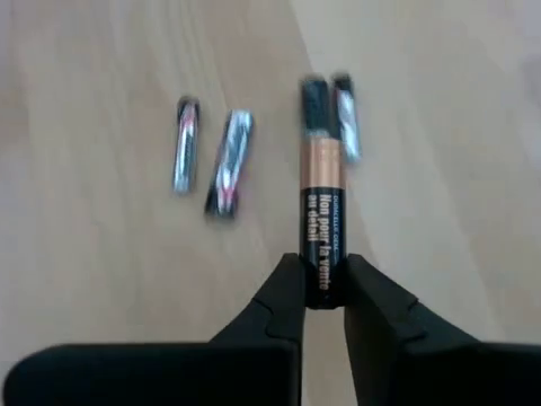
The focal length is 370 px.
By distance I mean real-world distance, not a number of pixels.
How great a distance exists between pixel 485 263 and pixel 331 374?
3.52 inches

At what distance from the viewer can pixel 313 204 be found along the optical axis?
0.100 m

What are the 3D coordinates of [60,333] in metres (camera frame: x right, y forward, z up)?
(-0.092, 0.164, -0.057)

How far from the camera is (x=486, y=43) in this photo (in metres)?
0.190

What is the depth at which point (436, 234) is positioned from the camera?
0.171 metres

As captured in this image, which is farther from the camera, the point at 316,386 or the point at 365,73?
the point at 365,73

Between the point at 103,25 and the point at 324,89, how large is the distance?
0.120 m

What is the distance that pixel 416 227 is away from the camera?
6.76 inches

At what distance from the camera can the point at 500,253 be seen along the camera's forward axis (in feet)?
0.554

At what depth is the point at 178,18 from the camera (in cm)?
19.4

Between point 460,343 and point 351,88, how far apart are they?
0.490 ft

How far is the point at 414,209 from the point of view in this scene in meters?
0.173

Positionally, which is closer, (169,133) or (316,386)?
(316,386)

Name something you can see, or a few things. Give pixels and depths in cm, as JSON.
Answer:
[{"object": "copper-and-black battery", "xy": [318, 250], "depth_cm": 9.8}]

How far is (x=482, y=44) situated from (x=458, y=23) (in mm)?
18

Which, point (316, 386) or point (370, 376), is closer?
point (370, 376)

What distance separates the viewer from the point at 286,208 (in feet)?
0.572

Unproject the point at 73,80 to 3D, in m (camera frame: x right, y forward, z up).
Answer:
(-0.098, 0.188, 0.061)
